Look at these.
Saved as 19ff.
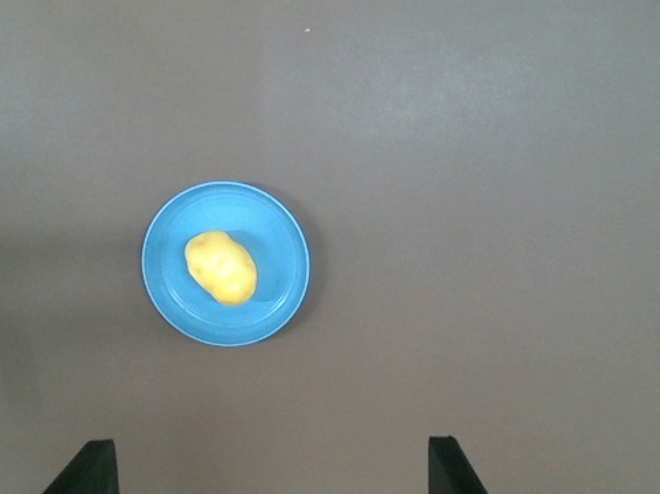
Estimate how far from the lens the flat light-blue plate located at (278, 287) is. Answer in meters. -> 0.628
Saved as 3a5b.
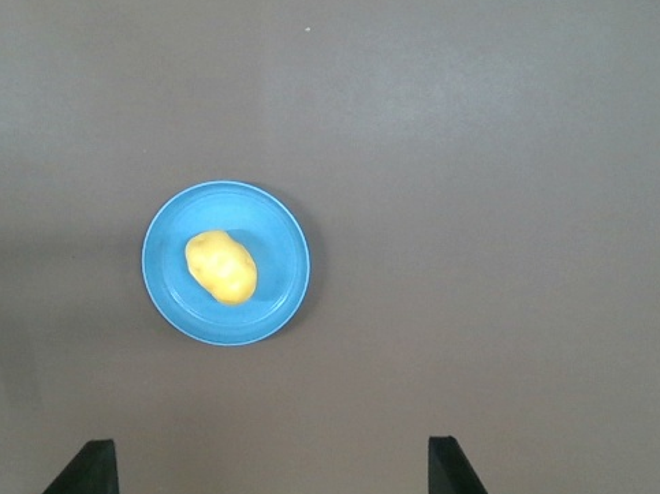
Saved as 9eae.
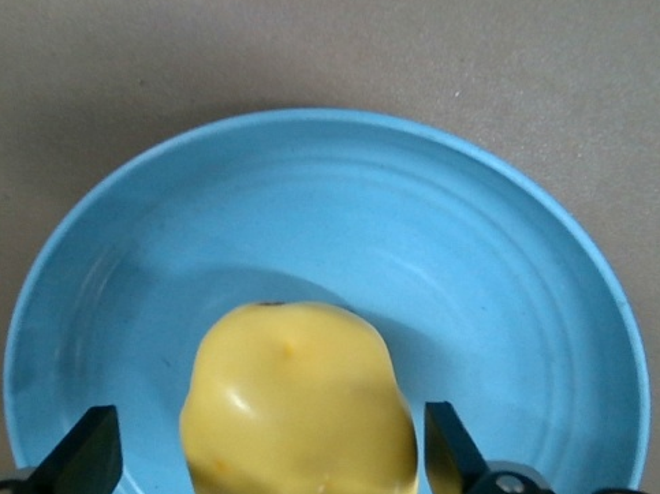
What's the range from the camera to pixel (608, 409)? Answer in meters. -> 0.155
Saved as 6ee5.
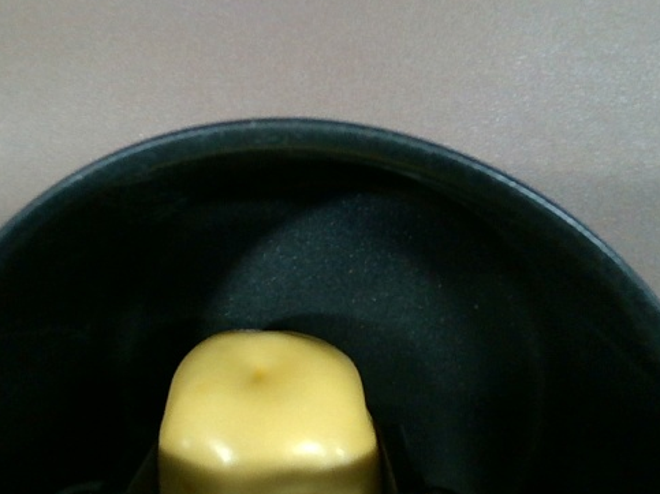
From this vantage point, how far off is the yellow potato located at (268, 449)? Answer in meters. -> 0.133
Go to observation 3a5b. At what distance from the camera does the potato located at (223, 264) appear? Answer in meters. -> 0.571
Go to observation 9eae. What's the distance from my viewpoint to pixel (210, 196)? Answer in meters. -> 0.152
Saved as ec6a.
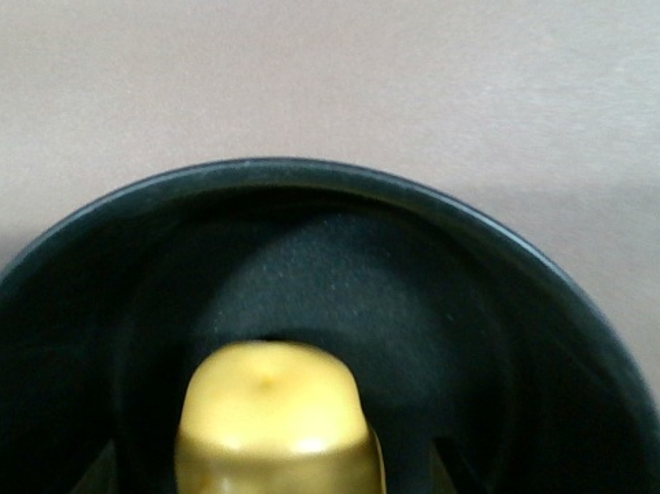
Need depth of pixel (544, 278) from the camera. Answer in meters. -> 0.106
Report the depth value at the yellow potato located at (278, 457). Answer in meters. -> 0.148
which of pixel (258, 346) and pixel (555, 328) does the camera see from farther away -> pixel (258, 346)
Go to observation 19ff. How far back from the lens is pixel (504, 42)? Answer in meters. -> 0.590
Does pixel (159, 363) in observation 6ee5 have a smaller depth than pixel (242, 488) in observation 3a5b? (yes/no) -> Yes.
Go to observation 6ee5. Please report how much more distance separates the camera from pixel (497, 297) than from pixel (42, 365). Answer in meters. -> 0.023
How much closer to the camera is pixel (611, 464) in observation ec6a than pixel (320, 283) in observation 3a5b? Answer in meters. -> 0.513
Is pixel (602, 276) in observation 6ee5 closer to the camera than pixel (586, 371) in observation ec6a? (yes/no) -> Yes.
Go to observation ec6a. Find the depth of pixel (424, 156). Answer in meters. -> 0.182
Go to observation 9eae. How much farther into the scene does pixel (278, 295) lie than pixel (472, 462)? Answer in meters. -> 0.040
